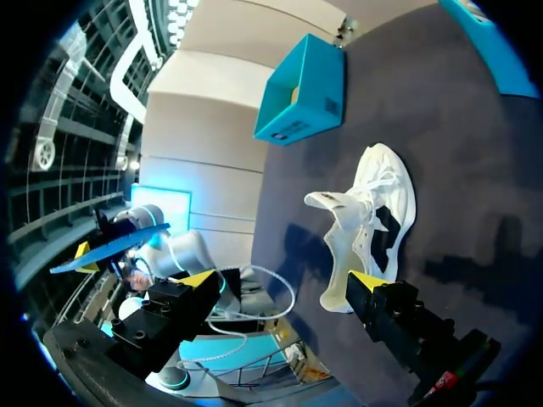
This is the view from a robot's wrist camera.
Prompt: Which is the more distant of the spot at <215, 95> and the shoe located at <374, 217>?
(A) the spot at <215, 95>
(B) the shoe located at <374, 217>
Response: (A) the spot at <215, 95>

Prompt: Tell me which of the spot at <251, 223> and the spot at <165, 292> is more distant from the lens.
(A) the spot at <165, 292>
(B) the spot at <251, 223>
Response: (B) the spot at <251, 223>

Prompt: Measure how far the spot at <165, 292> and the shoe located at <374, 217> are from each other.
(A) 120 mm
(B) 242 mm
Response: (B) 242 mm

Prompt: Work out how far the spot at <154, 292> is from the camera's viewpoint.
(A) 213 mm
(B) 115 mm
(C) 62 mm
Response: (C) 62 mm

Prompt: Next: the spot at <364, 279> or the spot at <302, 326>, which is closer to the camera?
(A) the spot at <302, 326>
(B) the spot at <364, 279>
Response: (B) the spot at <364, 279>

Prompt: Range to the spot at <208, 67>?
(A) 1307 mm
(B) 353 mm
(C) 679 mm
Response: (A) 1307 mm

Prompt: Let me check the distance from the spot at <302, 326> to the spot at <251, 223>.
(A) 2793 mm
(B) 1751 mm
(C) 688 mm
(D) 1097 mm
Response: (B) 1751 mm

